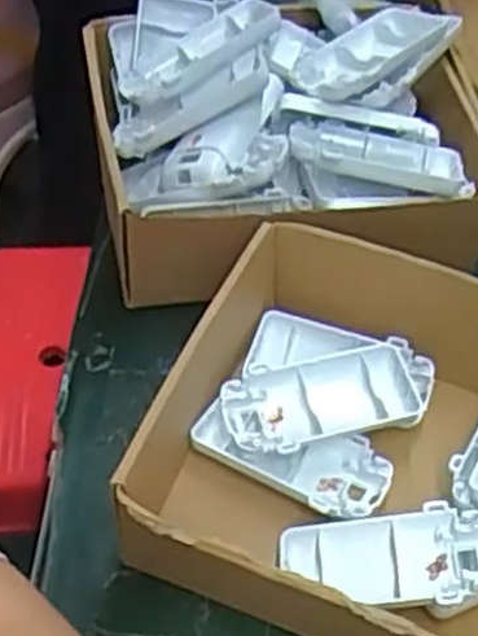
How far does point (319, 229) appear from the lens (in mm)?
481

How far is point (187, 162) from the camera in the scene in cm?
51.7

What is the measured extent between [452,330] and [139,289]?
16.9 centimetres

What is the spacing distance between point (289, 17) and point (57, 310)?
38.4cm

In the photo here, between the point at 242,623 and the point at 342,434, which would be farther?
the point at 342,434

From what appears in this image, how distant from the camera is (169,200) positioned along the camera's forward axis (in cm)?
51.9

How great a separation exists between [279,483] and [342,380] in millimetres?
66

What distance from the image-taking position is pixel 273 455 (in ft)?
1.465

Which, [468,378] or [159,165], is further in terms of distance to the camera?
[159,165]

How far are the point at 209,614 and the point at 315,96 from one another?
0.280m

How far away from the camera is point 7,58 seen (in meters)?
1.187

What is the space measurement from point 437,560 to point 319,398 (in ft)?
0.331

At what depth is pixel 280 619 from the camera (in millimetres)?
399

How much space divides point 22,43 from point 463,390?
88.6cm

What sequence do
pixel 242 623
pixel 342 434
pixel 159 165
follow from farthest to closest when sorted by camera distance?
1. pixel 159 165
2. pixel 342 434
3. pixel 242 623

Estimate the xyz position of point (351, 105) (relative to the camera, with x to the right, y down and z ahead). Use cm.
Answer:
(6.1, -11.4, 52.4)

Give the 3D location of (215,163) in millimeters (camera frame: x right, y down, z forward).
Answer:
(-12, -80, 509)

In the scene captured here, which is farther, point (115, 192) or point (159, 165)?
point (159, 165)

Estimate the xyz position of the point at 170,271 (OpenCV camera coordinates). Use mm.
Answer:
(-36, -24, 509)

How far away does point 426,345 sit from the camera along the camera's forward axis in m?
0.496

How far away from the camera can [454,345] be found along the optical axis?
490 millimetres

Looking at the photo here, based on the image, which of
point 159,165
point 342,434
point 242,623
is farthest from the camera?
point 159,165

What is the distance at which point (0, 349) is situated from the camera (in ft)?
2.945
